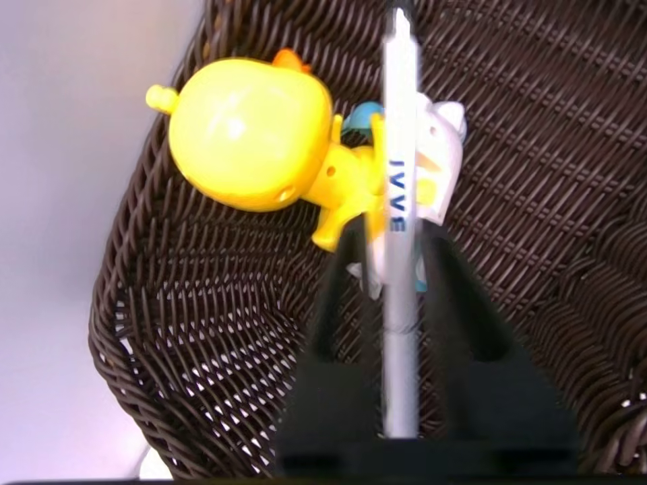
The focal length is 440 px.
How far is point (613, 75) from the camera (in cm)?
18.6
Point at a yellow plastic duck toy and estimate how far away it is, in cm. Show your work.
Pixel: (261, 155)
Endpoints: (232, 206), (322, 84)
Size in the image = √((322 − 232)² + (206 − 84)²) = 152 px
Actual size ≈ 5.2 cm
Depth = focal length × actual size ÷ size in the image = 440 × 5.2 ÷ 152 = 15.1 cm
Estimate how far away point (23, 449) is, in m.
0.249
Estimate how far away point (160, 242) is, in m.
0.192
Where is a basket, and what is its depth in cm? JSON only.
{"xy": [620, 221], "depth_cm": 18.3}
